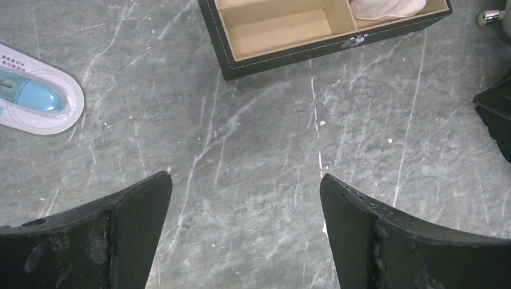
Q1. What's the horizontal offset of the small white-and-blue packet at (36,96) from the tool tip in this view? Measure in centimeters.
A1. left by 20.7 cm

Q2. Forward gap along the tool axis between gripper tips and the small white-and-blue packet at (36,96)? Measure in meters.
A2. 0.112 m

